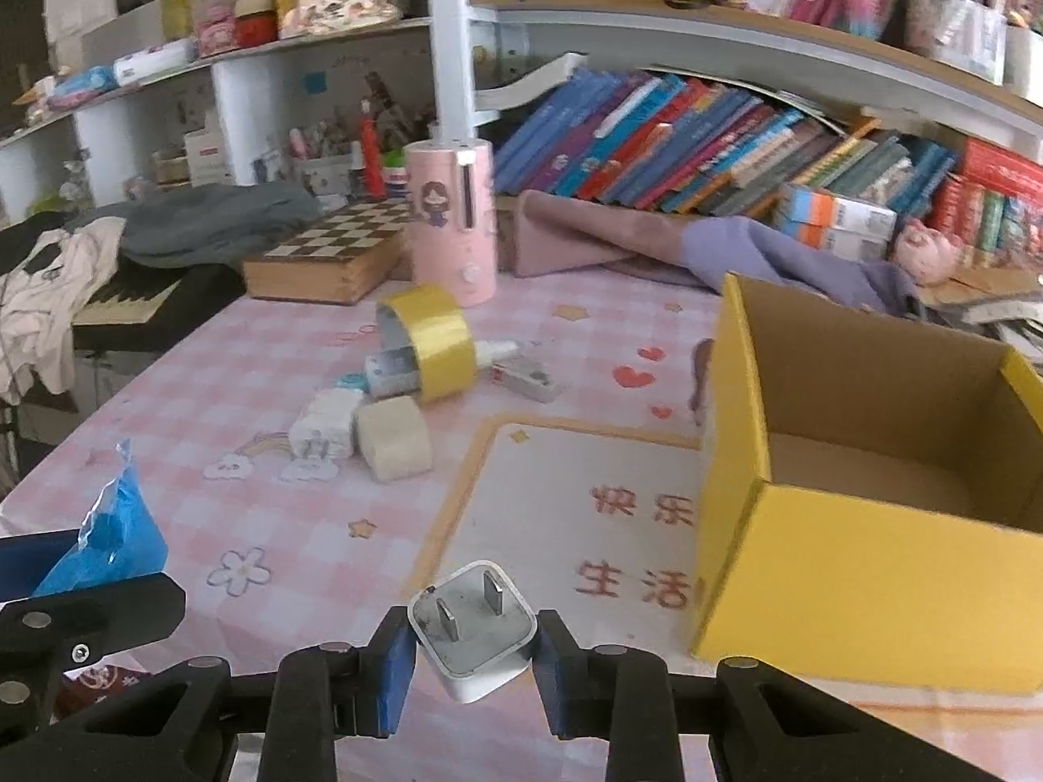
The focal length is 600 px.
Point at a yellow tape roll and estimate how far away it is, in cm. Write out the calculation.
Location: (429, 315)
Opposite edges: (410, 290), (447, 395)
Apparent span = √((447 - 410)² + (395 - 290)²) = 111 px
Real span ≈ 8.3 cm
Distance from the camera = focal length · real span / apparent span = 600 · 8.3 / 111 = 44.9 cm
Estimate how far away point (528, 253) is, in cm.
63.7
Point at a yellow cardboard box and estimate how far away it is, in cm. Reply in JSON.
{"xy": [905, 513], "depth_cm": 18.2}
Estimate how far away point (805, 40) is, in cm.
48.2
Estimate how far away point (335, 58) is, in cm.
89.2
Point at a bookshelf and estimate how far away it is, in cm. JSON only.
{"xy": [799, 50], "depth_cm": 53.0}
